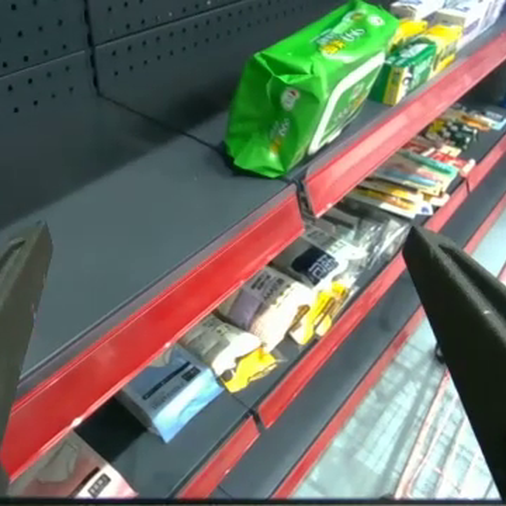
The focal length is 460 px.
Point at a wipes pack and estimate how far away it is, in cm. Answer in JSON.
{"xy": [307, 79], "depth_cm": 36.1}
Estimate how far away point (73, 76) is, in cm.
55.9
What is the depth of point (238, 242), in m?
0.39
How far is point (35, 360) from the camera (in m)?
0.29
